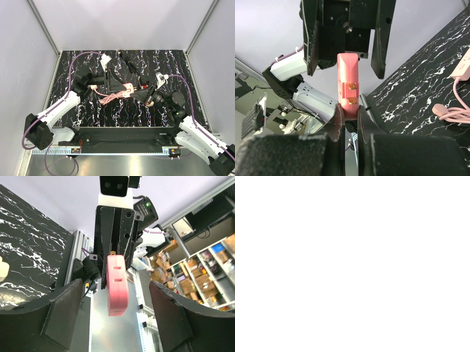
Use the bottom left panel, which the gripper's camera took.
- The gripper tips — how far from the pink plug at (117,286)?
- 0.9 in
